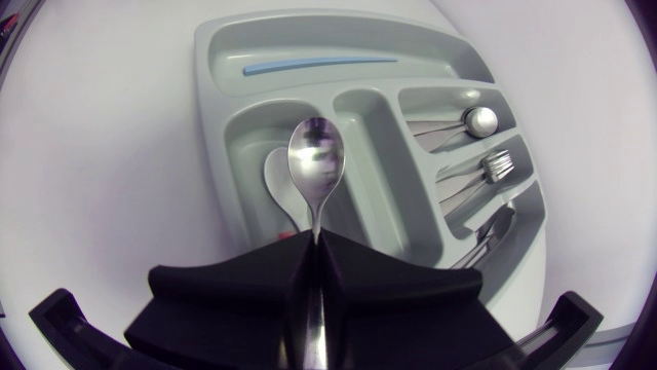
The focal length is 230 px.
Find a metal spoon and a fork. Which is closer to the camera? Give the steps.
Metal spoon: at (315, 150), depth ≈ 10.2 cm
Fork: at (455, 189), depth ≈ 20.4 cm
Comparison: 10.2 < 20.4
Answer: metal spoon
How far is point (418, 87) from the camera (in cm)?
16.5
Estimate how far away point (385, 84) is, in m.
0.153
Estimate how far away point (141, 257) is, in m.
0.108
